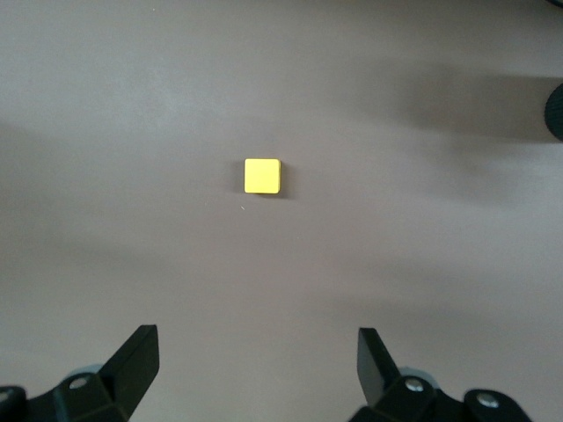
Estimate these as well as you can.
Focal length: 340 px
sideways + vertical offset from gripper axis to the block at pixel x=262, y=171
left by 0.016 m and up by 0.079 m
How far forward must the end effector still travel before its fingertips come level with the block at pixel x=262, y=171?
0.339 m
